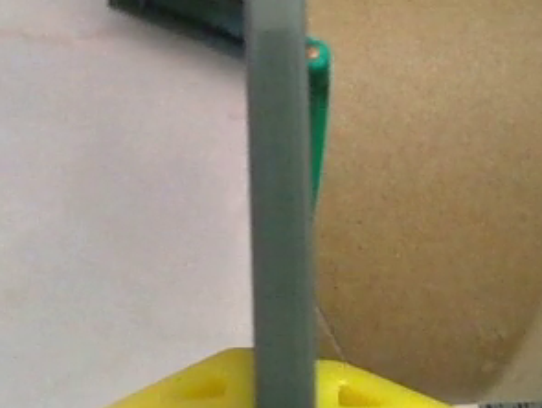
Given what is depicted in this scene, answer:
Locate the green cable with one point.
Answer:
[318, 102]

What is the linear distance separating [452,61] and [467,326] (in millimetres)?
39

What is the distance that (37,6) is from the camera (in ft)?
1.16

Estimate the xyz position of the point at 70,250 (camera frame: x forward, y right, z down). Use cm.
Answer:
(34.6, -9.4, 2.1)

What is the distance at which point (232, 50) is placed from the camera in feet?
1.16

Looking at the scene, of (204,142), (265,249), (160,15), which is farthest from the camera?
(204,142)

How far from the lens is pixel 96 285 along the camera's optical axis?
0.35 meters

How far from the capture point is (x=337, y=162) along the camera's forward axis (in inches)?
3.96

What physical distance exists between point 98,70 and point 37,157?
52mm

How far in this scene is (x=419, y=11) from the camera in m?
0.10

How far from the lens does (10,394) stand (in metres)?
0.33

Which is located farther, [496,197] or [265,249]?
[496,197]

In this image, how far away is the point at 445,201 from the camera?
0.336ft

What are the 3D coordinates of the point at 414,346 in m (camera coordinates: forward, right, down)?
(0.109, 0.021, 0.021)

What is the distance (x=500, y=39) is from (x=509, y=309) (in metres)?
0.04

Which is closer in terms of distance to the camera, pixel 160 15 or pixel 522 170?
pixel 522 170

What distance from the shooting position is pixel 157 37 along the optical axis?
0.37 metres

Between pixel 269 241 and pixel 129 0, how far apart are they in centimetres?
30.4
